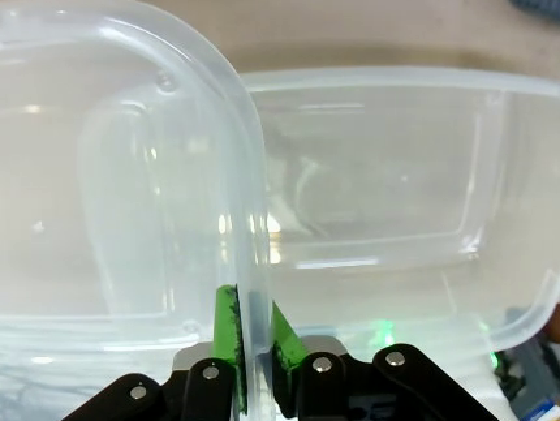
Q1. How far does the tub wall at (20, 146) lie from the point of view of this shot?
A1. About 290mm

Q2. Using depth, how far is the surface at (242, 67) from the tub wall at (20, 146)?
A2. About 166mm

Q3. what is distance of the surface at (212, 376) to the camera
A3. About 105mm

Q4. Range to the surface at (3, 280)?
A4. About 340mm

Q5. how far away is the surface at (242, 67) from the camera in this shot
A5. About 317mm

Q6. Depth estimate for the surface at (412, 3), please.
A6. About 305mm

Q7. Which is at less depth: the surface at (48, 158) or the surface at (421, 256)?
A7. The surface at (48, 158)

